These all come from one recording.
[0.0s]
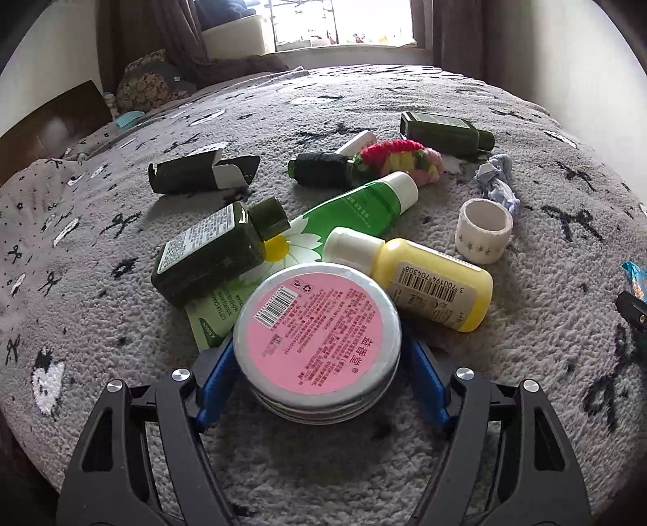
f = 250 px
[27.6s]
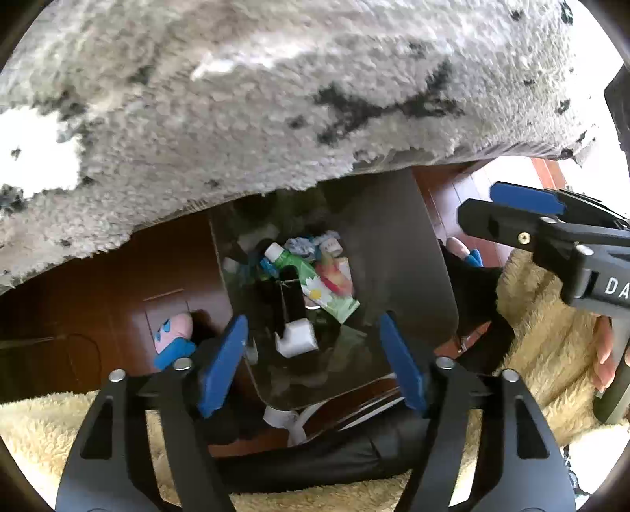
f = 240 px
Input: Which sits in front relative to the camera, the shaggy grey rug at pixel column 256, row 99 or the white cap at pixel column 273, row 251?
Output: shaggy grey rug
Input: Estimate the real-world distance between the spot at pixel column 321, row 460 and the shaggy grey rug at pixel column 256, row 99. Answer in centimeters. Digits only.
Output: 26.1
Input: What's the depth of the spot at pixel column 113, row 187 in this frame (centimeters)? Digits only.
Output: 7.9
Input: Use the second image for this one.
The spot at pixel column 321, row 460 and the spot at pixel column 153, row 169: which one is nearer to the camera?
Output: spot at pixel column 153, row 169
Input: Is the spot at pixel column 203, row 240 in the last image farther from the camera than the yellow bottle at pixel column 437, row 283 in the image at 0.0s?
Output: yep
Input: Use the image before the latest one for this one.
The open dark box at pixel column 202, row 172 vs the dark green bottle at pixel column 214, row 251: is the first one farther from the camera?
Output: yep
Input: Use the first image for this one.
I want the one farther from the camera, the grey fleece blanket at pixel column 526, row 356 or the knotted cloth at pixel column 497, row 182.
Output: knotted cloth
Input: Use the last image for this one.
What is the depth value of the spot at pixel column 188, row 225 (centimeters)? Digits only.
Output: 38.9
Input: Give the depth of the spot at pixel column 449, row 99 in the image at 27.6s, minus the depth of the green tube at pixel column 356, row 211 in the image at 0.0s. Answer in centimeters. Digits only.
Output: -4.9
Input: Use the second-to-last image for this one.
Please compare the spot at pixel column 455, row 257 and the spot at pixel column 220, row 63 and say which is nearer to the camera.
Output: spot at pixel column 455, row 257
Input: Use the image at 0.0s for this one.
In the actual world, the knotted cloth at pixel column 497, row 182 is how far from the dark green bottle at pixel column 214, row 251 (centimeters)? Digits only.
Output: 19.6
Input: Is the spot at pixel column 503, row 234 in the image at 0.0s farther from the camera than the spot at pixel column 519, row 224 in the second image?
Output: yep
